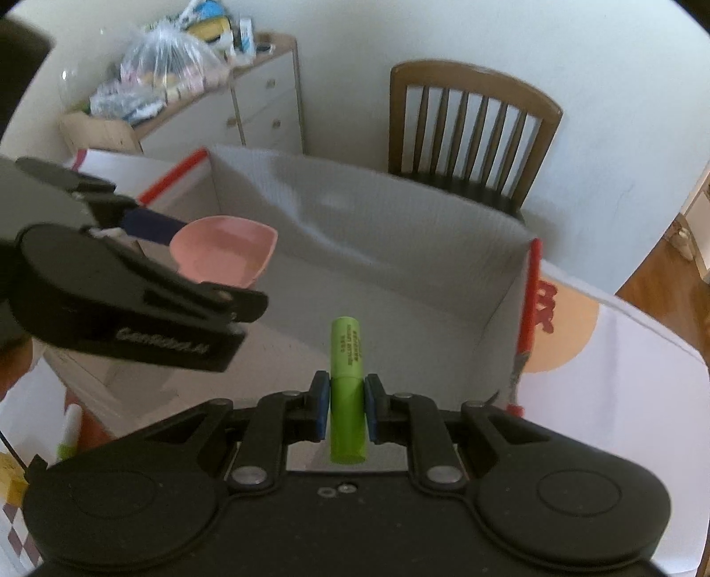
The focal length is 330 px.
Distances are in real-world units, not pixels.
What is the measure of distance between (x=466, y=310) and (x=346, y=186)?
13.9 cm

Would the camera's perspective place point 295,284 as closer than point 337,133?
Yes

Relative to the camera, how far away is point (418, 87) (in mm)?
702

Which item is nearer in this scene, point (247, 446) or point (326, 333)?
point (247, 446)

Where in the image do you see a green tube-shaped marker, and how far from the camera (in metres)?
[347, 382], 0.130 metres

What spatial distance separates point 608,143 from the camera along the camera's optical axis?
0.608m

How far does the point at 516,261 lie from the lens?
0.676 ft

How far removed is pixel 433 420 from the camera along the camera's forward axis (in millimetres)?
81

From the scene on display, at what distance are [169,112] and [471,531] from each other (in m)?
0.719

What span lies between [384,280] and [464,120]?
74.7cm

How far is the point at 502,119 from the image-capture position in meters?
0.722

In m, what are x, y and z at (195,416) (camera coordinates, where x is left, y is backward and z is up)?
(0.042, -0.079, -0.031)

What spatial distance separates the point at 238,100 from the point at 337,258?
640 millimetres

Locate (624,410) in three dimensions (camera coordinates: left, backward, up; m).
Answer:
(-0.256, -0.215, -0.099)

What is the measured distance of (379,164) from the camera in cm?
101.5

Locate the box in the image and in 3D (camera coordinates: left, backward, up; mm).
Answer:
(400, 231), at (-37, -237, 53)

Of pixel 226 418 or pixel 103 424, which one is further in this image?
pixel 103 424

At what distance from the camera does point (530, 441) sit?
68 millimetres

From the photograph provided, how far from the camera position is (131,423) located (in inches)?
8.41
